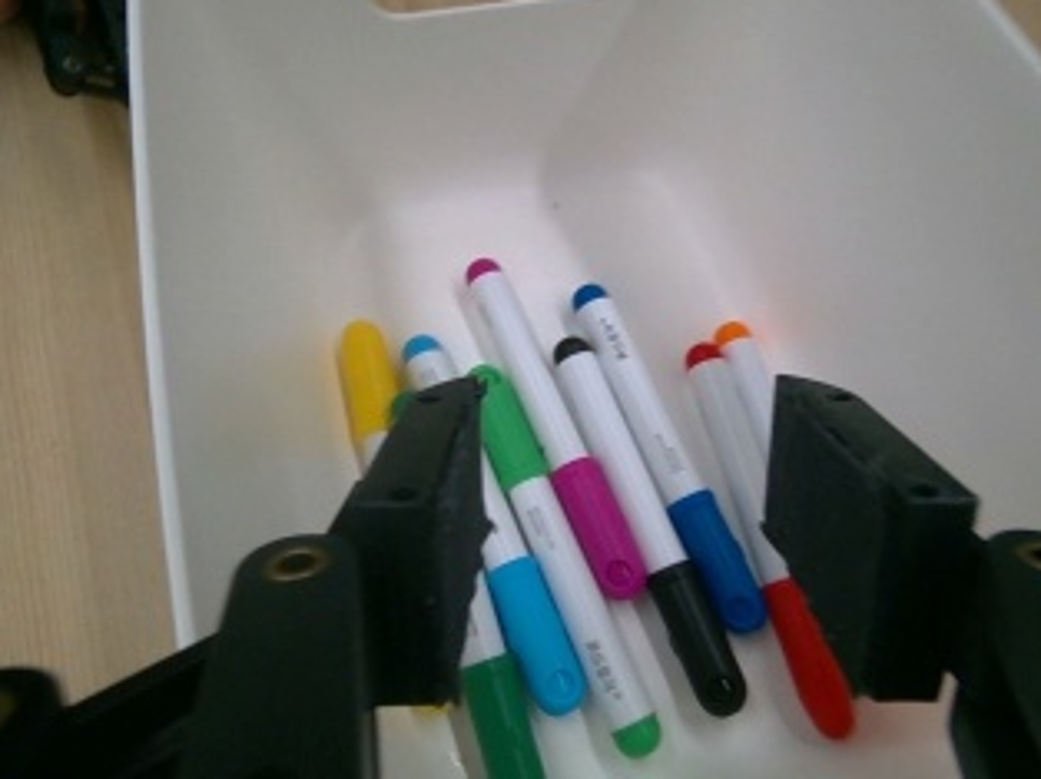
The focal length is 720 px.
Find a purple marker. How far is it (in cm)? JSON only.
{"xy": [578, 479], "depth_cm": 23.6}
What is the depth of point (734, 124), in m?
0.27
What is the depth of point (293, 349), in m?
0.22
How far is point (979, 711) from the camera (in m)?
0.07
